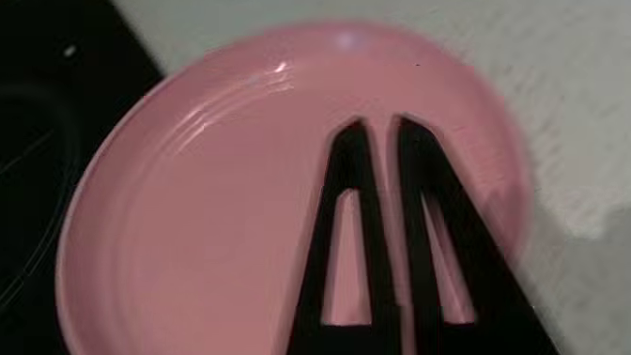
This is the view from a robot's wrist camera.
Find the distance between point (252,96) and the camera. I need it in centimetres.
29.4 centimetres.
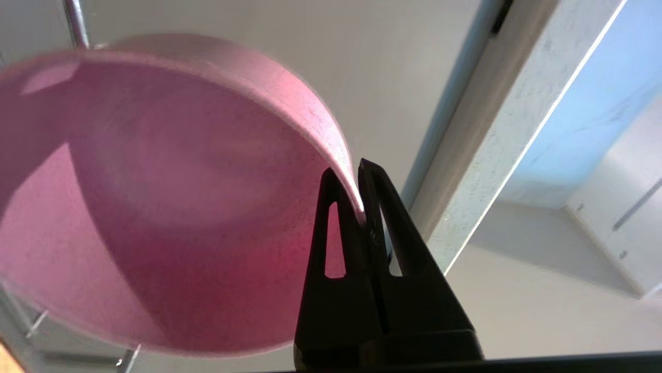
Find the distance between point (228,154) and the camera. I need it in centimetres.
17.3 centimetres.
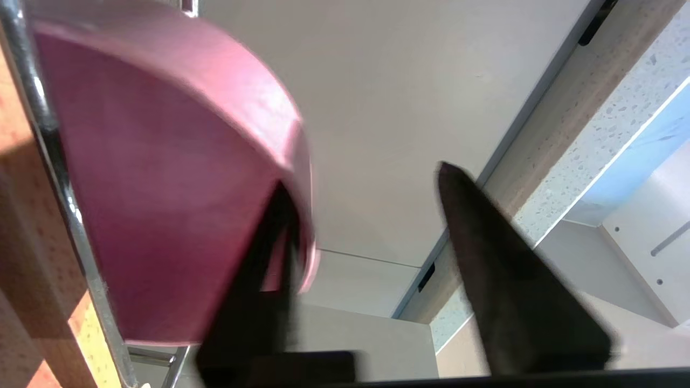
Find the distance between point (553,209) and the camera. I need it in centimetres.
27.5 centimetres.
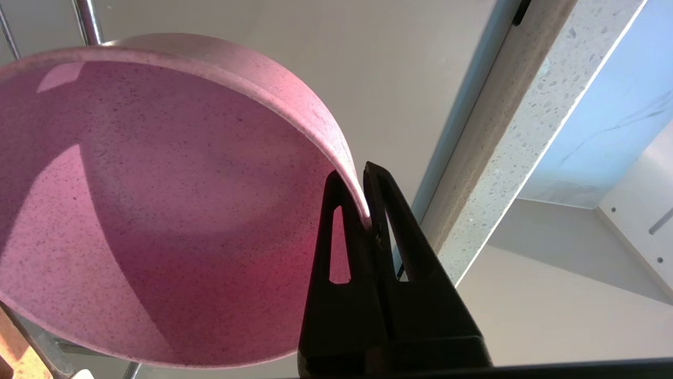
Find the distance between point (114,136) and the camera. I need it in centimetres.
14.9 centimetres.
